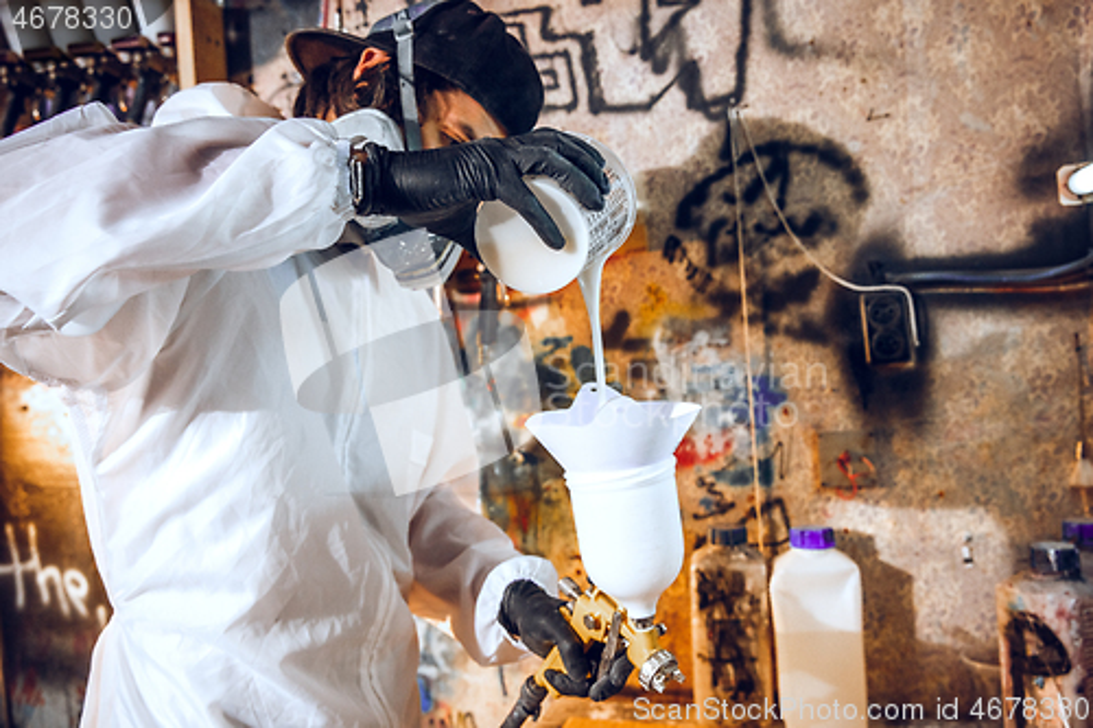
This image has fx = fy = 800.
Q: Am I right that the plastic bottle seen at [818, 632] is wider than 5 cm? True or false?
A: true
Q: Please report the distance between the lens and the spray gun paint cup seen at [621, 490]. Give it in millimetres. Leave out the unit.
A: 539
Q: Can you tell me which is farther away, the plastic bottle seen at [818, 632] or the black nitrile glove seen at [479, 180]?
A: plastic bottle
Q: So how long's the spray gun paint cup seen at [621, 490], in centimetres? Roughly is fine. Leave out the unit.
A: 16
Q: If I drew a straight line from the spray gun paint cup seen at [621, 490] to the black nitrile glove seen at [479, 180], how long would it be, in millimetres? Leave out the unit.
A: 228
